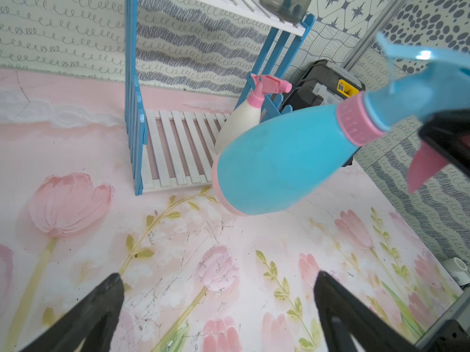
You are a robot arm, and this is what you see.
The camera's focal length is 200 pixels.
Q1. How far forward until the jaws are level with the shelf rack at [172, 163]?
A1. ~311 mm.

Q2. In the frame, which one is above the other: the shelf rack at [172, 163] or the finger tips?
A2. The shelf rack at [172, 163].

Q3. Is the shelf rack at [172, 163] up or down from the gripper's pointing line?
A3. Down.

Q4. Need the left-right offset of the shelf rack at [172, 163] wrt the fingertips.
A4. Left 95 mm.

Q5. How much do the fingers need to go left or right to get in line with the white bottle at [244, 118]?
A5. Right 52 mm.

